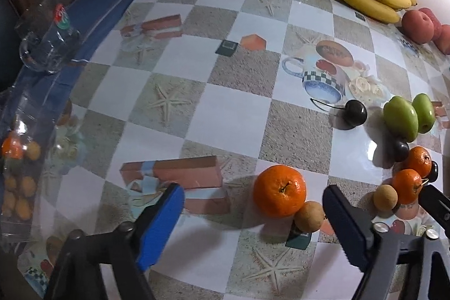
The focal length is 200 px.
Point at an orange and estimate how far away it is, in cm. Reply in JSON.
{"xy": [279, 188], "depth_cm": 13.0}
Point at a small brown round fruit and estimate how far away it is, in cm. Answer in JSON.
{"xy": [308, 219], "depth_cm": 13.2}
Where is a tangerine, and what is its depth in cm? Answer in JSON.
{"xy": [419, 158], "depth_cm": 15.5}
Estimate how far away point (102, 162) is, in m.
0.153
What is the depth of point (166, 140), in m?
0.168
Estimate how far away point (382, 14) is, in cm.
25.6
